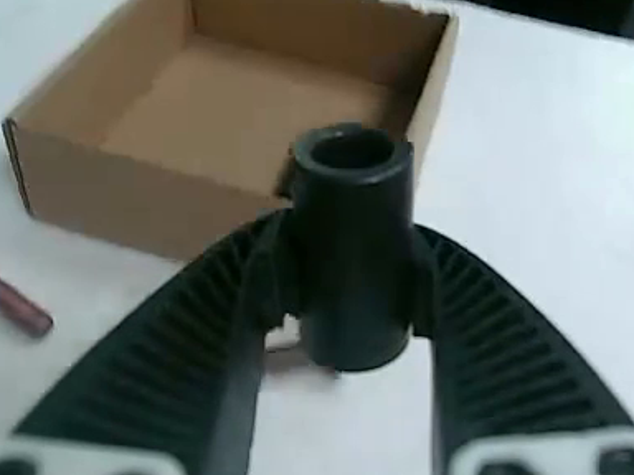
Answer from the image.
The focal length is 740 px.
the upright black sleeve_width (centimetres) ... 2.2
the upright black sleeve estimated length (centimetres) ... 4.5
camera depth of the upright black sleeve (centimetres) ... 12.1
